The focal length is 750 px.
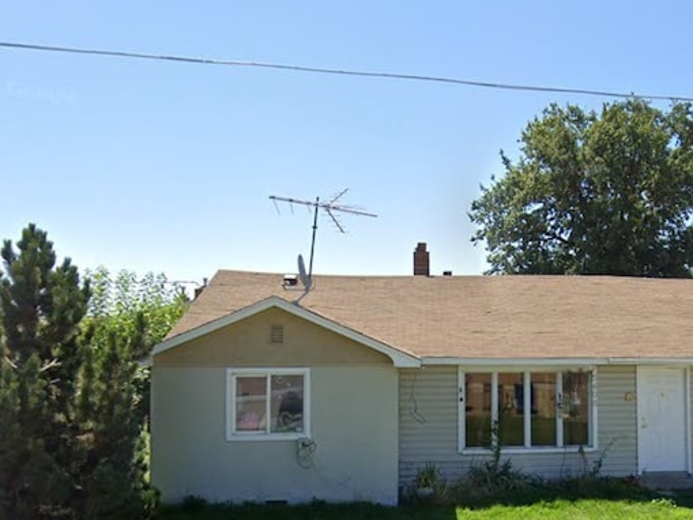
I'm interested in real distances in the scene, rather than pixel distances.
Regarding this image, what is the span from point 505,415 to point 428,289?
4516mm

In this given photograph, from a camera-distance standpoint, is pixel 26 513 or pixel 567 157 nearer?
pixel 26 513

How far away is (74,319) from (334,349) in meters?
3.74

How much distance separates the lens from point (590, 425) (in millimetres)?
13023

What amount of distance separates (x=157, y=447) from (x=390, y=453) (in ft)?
11.6

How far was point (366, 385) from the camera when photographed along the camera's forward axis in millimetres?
11612

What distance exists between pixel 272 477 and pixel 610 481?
565cm

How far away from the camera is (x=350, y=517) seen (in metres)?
10.5

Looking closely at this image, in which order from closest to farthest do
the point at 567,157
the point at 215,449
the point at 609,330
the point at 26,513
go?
the point at 26,513 → the point at 215,449 → the point at 609,330 → the point at 567,157

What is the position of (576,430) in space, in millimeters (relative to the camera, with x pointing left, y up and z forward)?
(-4126, -3062, 13015)

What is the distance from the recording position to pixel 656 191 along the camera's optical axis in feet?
99.0

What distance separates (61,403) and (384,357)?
15.1 feet

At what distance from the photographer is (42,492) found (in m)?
8.94

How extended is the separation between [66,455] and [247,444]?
2859 millimetres

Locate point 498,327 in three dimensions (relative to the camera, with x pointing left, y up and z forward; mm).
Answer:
(-2957, -1305, 14174)

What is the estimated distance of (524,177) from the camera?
105 ft

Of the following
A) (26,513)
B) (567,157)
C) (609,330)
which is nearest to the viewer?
(26,513)

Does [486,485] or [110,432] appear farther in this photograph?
[486,485]

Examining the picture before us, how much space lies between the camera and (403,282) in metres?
17.2

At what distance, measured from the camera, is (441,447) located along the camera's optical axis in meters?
12.6

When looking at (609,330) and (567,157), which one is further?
(567,157)

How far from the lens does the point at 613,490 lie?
39.0ft

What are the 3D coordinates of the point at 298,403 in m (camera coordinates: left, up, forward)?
(0.71, -2.23, 11.66)
